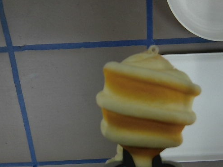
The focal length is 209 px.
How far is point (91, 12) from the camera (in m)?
0.341
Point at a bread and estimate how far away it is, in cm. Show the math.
Pixel: (147, 104)
Edges: (95, 97), (195, 119)
Apparent size = √((195 − 95)² + (119 − 97)²) = 102 px
Physical size ≈ 6.1 cm
Distance from the camera = focal length × physical size ÷ apparent size = 209 × 6.1 ÷ 102 = 12.5 cm
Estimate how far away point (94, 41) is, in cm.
35.5
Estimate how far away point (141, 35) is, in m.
0.353
